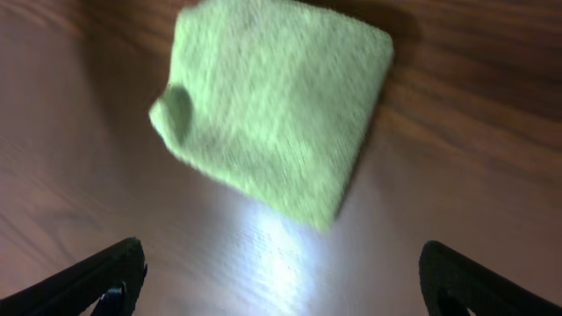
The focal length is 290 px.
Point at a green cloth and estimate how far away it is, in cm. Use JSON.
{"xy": [272, 114], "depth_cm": 17.5}
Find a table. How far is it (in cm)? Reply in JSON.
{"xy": [474, 132], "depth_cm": 17.4}
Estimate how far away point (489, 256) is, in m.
0.176
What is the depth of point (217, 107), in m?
0.195
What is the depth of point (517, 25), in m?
0.163
